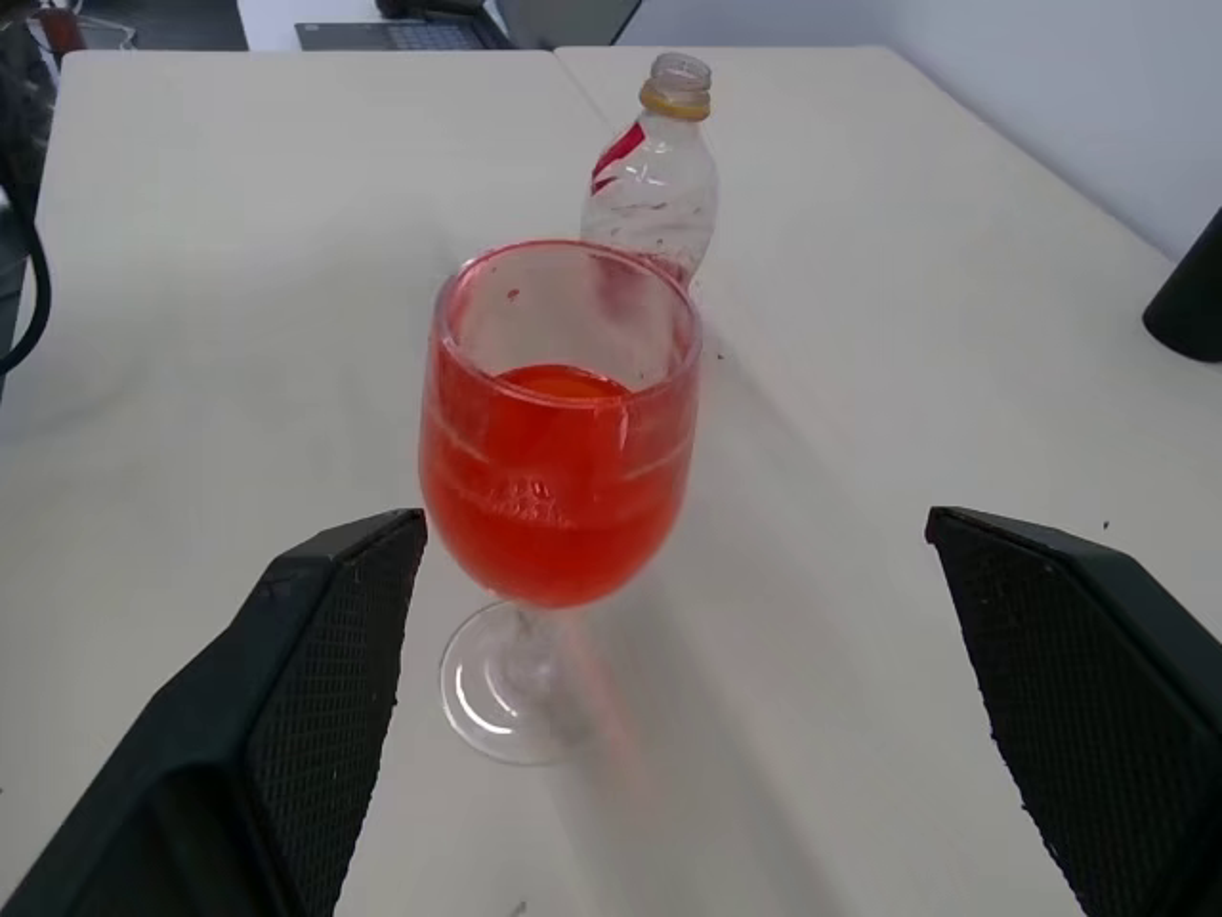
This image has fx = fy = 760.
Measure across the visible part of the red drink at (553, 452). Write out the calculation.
True size: about 6.5 cm
Opposite edges: (533, 603), (565, 366)
Size in the image = sqrt((565 - 533)^2 + (603 - 366)^2) = 239 px
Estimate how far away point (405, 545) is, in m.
0.096
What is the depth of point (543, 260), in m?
0.195
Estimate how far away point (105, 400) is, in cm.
34.4
